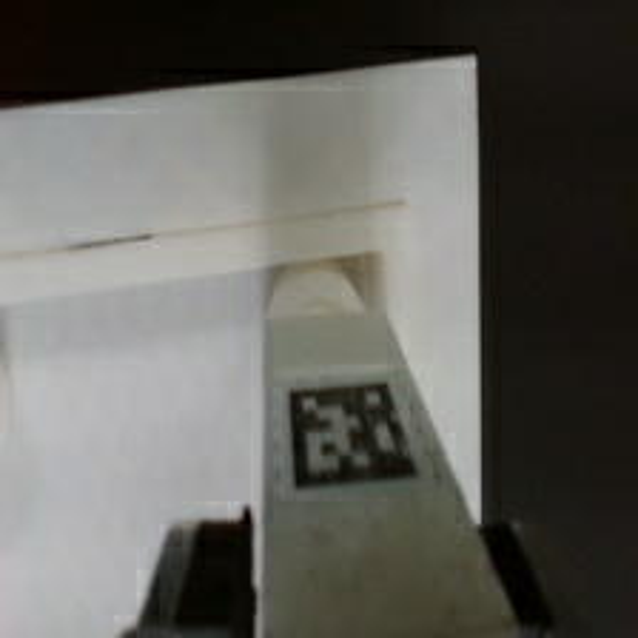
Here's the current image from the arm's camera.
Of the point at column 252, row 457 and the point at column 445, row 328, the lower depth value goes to the point at column 445, row 328.
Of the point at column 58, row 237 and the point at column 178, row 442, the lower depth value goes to the point at column 58, row 237.
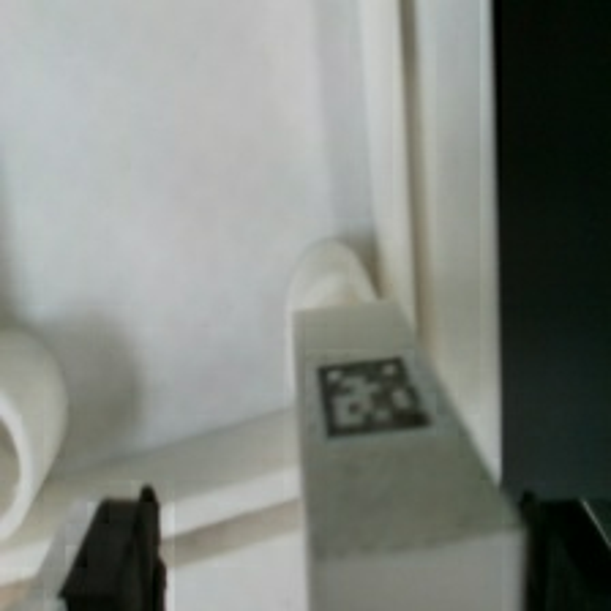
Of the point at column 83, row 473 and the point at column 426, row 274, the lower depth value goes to the point at column 426, row 274.
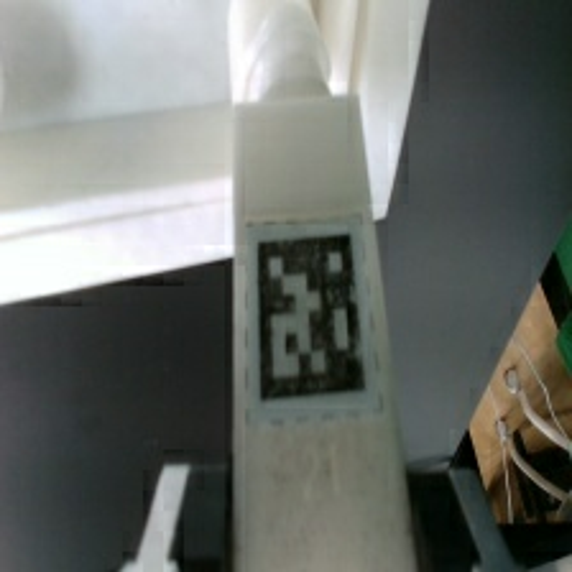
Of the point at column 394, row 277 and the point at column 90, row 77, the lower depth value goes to the point at column 90, row 77.
